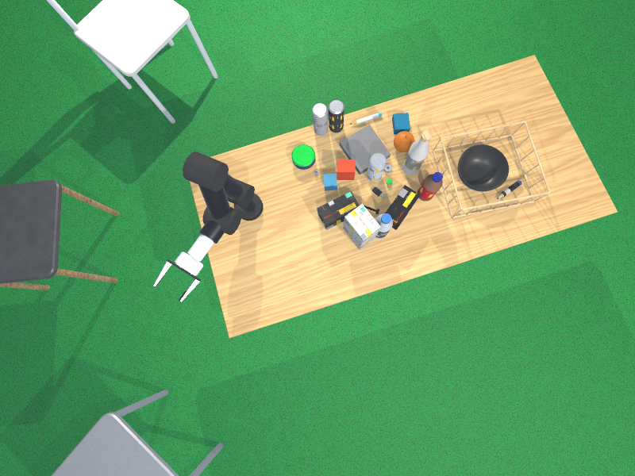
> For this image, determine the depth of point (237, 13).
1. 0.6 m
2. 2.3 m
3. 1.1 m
2
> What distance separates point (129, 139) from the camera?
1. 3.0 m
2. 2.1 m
2
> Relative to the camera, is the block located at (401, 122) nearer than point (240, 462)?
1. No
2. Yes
2
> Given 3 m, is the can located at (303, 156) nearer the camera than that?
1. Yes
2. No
1
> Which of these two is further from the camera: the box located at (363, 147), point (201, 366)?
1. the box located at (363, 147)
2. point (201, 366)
2
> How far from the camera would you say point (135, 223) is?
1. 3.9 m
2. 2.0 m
2
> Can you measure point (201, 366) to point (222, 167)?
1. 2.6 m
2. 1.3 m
2
